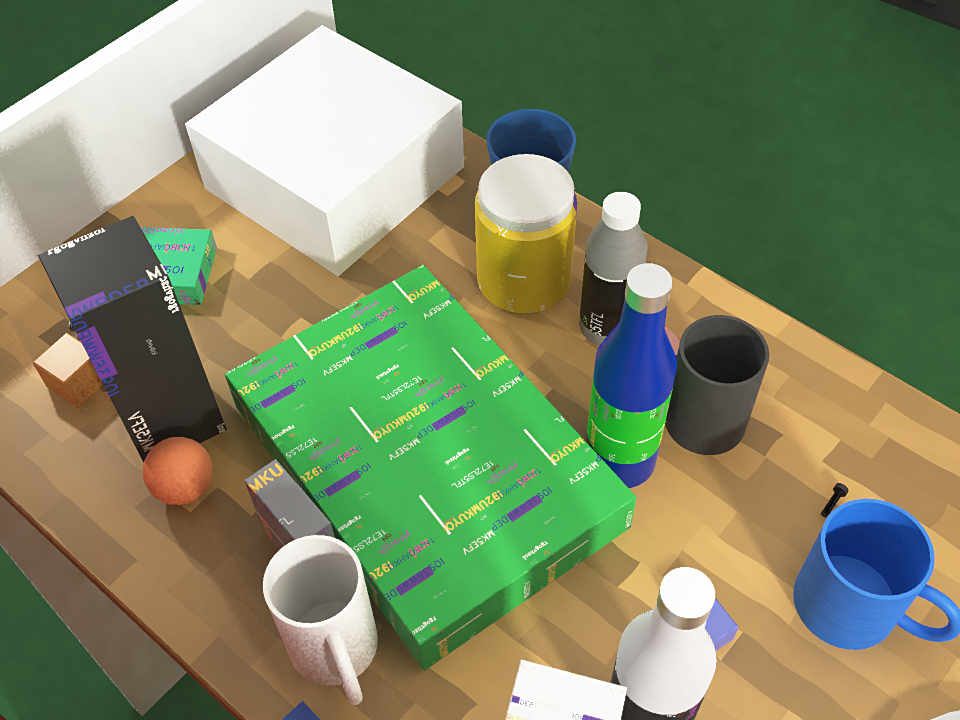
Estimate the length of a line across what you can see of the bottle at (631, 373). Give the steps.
Physical size ≈ 5.8 cm
Endpoints: (594, 366), (673, 382)
Size in pixels = √((673 − 594)² + (382 − 366)²) = 81 px
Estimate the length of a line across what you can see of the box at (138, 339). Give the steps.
Physical size ≈ 7.2 cm
Endpoints: (92, 362), (183, 317)
Size in pixels = √((183 − 92)² + (362 − 317)²) = 102 px
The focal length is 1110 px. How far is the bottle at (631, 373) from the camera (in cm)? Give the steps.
Distance = focal length × physical size ÷ size in pixels = 1110 × 5.8 ÷ 81 = 79.5 cm
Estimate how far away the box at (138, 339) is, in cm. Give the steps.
Distance = focal length × physical size ÷ size in pixels = 1110 × 7.2 ÷ 102 = 78.4 cm
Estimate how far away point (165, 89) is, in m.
1.08
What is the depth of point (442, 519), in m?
0.84
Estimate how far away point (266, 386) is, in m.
0.92
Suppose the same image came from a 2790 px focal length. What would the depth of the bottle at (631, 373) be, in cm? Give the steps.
Distance = focal length × physical size ÷ size in pixels = 2790 × 5.8 ÷ 81 = 199.8 cm
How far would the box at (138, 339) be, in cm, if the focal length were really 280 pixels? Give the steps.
Distance = focal length × physical size ÷ size in pixels = 280 × 7.2 ÷ 102 = 19.8 cm
